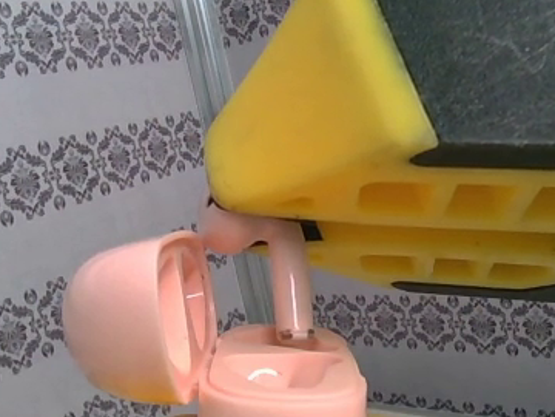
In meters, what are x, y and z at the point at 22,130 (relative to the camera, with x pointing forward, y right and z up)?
(0.589, -0.248, 0.075)

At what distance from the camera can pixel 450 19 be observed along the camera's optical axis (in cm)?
7.6

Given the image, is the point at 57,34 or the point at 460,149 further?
the point at 57,34

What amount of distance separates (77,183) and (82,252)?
7.3cm

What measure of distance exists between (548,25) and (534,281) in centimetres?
5.4

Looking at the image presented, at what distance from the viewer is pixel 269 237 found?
0.321 feet

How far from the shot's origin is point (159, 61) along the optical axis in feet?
2.433

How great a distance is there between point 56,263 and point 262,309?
313 mm

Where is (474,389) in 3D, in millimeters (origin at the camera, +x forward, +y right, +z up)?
(703, 231, -213)

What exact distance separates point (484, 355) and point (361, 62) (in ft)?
2.212

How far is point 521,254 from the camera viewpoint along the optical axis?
101 millimetres

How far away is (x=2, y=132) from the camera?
1.878 feet

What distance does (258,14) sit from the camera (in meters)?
0.738

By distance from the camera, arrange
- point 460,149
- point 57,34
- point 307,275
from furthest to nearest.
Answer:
point 57,34, point 307,275, point 460,149

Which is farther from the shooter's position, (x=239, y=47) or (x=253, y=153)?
(x=239, y=47)

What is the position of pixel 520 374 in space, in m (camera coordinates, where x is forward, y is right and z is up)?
(0.665, 0.270, -0.184)

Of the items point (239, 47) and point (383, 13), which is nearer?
point (383, 13)

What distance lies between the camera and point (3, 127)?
574 millimetres

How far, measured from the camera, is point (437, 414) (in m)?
0.693

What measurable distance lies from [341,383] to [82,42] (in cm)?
65.2

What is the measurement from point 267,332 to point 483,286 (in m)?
0.052

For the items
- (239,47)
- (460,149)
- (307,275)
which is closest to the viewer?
(460,149)

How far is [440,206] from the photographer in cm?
8.4
